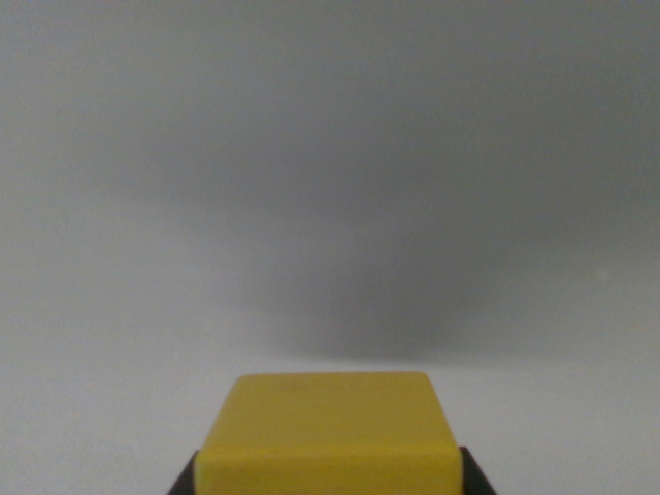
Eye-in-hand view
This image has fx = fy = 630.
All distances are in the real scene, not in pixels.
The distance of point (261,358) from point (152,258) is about 4.9 cm.
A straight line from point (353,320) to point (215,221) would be 5.6 cm long.
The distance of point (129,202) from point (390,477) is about 13.5 cm.
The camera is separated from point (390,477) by 10.7 cm.
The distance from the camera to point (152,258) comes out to 20.7 cm.
